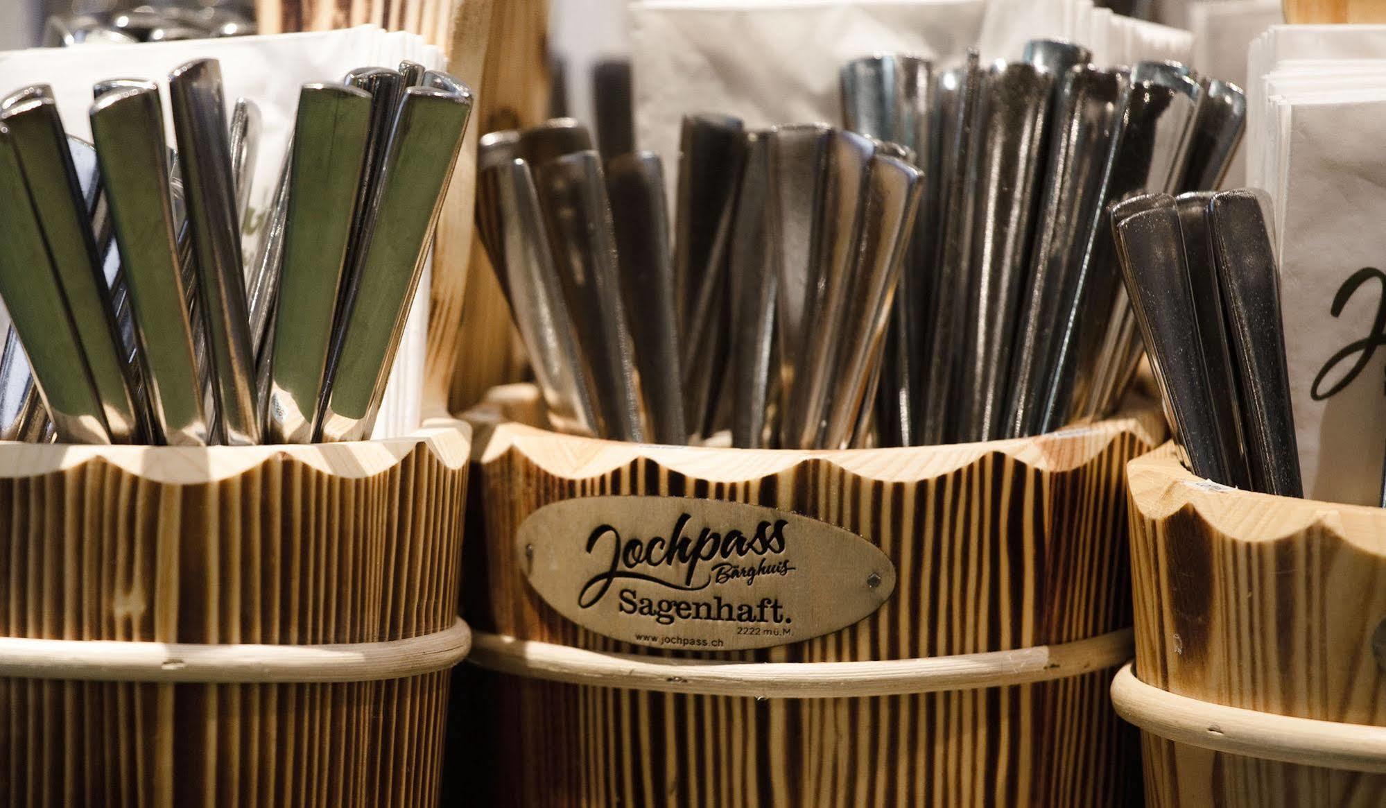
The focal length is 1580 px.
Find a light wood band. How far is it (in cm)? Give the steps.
Position in the image: (803, 674)
Edges: (475, 663), (1130, 657)
Span in the image = √((1130 − 475)² + (663 − 657)²) = 655 px
Real span ≈ 15.3 cm
Depth = focal length × real span ÷ span in the image = 1580 × 15.3 ÷ 655 = 36.9 cm
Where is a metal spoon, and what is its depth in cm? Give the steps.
Position in the image: (954, 247)
Edges: (940, 441), (971, 50)
Span in the image = √((971 − 940)² + (441 − 50)²) = 392 px
Real span ≈ 11.1 cm
Depth = focal length × real span ÷ span in the image = 1580 × 11.1 ÷ 392 = 44.7 cm
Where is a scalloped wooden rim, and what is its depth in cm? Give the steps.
Position in the image: (774, 462)
Edges: (474, 445), (1151, 445)
Span in the image = 1151 − 474 = 677 px
Real span ≈ 16.2 cm
Depth = focal length × real span ÷ span in the image = 1580 × 16.2 ÷ 677 = 37.8 cm
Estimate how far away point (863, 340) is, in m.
0.400
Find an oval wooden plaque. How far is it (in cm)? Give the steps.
Position in the image: (699, 571)
Edges: (516, 549), (893, 588)
Span in the image = √((893 − 516)² + (588 − 549)²) = 379 px
Real span ≈ 8.8 cm
Depth = focal length × real span ÷ span in the image = 1580 × 8.8 ÷ 379 = 36.7 cm
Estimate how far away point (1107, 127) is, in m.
0.426
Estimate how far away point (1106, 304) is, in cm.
42.3
